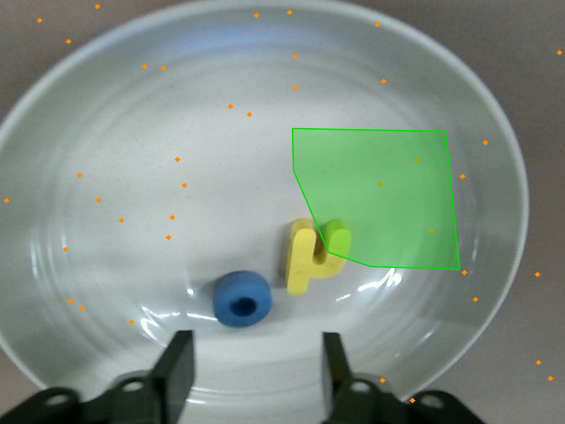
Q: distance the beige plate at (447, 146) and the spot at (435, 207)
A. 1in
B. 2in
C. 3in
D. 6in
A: A.
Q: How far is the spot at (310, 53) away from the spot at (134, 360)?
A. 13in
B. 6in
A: B.
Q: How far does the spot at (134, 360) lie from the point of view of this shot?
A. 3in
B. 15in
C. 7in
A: C.
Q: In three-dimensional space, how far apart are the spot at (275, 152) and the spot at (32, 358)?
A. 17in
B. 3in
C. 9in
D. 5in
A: D.
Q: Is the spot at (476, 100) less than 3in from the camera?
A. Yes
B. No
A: B.
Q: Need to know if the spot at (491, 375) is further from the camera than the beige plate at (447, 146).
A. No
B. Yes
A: B.
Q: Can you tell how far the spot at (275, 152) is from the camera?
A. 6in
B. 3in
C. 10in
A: A.
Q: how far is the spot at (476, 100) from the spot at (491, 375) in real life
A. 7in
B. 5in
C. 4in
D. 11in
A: A.
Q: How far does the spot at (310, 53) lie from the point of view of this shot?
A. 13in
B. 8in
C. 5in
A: C.
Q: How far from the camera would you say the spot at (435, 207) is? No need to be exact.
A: 6in
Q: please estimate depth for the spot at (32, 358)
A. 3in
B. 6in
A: B.
